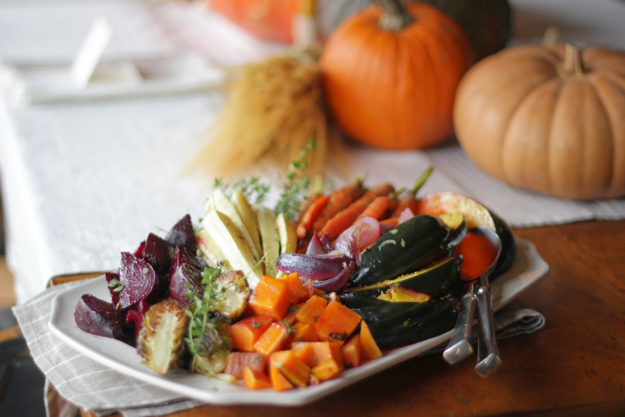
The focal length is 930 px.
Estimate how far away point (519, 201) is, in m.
1.128
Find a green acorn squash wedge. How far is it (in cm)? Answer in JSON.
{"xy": [415, 281], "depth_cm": 76.6}
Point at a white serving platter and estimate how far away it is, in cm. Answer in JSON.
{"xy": [236, 392], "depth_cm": 68.2}
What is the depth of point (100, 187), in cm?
115.5
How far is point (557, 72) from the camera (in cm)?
111.4
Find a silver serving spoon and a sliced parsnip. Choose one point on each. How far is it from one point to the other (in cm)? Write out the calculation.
Silver serving spoon: at (484, 316), depth ≈ 75.9 cm
Sliced parsnip: at (233, 246), depth ≈ 80.7 cm
Difference across the image ≈ 21.5 cm
Depth difference = 80.7 − 75.9 = 4.8 cm
Distance = √(difference across the image² + depth difference²) = √(21.5² + 4.8²) = 22.0 cm
